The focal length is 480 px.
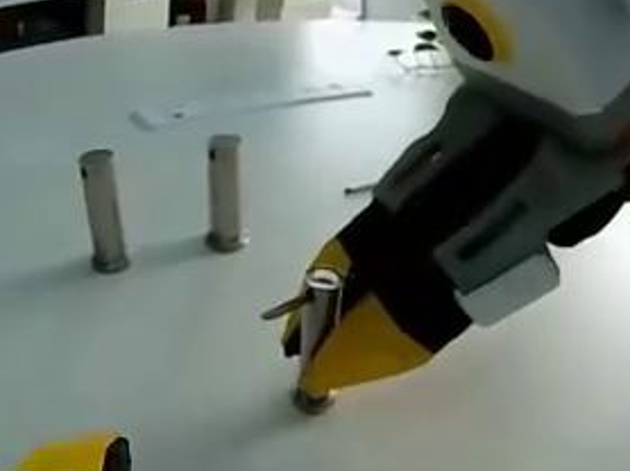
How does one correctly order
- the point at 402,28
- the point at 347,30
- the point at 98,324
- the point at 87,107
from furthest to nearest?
the point at 402,28
the point at 347,30
the point at 87,107
the point at 98,324

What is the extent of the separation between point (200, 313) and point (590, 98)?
197 mm

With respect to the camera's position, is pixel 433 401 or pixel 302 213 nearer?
pixel 433 401

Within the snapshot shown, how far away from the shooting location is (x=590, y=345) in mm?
228

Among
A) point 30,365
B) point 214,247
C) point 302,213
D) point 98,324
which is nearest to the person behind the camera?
point 30,365

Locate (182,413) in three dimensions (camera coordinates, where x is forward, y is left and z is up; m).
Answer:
(0.183, 0.057, -0.072)

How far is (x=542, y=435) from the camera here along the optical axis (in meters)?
0.178

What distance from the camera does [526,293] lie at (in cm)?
13.7

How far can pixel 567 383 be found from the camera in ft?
0.670

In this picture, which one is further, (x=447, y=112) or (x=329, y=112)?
(x=329, y=112)

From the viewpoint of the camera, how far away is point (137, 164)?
1.212ft

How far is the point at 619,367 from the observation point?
0.212 metres

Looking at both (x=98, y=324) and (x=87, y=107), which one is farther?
(x=87, y=107)

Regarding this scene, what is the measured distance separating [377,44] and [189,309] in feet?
2.746

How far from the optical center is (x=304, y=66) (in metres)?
0.684

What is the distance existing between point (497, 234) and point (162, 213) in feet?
0.758

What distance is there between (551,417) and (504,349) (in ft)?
0.153

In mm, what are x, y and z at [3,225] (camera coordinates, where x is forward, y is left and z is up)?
(282, 219, 6)

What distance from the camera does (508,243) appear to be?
0.138m

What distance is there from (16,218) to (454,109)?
0.952ft

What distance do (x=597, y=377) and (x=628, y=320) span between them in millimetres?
66

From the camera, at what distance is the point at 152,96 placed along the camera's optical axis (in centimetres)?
51.9

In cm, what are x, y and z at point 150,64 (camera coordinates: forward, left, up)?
(65.1, 25.1, 24.9)
